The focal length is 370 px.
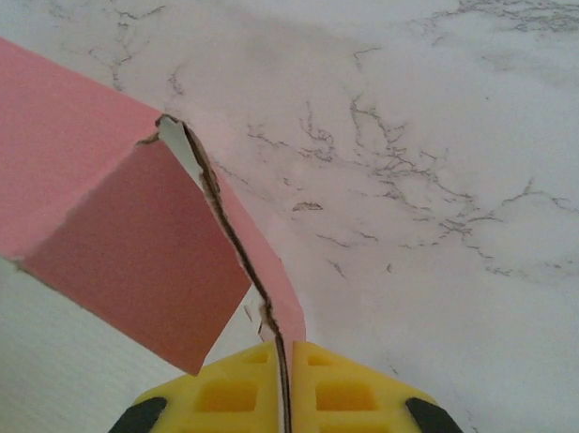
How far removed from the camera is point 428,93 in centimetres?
18.9

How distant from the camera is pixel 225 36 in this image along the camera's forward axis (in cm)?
20.7

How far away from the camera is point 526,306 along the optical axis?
0.165 metres

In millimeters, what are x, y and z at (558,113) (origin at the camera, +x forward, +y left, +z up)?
(180, -131, 50)

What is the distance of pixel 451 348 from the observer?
165mm

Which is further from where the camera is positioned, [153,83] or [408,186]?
[153,83]

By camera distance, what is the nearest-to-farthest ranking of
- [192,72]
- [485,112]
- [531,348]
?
1. [531,348]
2. [485,112]
3. [192,72]

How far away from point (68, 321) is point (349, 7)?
22.4 cm

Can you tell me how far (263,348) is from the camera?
0.084 m

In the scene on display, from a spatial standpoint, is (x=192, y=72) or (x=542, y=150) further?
(x=192, y=72)

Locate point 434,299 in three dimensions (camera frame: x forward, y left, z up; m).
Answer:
(0.170, -0.066, -0.038)

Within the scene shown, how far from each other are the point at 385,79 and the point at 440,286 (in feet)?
0.355

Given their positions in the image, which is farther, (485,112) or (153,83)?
(153,83)

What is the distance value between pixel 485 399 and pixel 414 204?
0.299 ft

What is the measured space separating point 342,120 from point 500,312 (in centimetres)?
11.8

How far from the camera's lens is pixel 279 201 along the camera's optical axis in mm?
186

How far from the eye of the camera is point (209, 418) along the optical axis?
2.27 inches

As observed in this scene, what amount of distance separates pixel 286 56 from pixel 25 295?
0.188 meters

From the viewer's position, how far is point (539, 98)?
0.183m

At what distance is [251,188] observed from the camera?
189 millimetres

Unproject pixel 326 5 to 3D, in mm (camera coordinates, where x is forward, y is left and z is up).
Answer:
(204, -20, 117)

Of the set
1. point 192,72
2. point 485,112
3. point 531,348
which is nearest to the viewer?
point 531,348

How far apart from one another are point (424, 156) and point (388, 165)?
18mm
